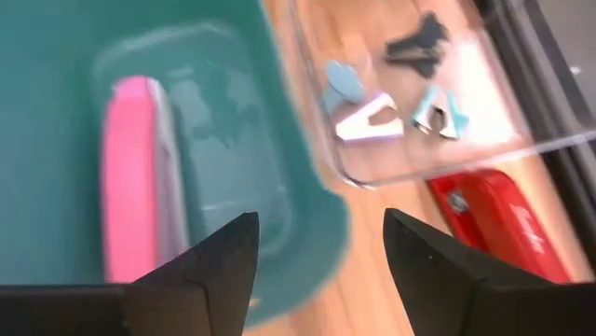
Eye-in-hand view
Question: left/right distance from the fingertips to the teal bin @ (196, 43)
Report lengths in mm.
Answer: 107 mm to the left.

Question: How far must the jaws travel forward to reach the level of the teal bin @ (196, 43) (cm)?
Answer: 22.0 cm.

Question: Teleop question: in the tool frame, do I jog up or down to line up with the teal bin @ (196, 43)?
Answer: Up.

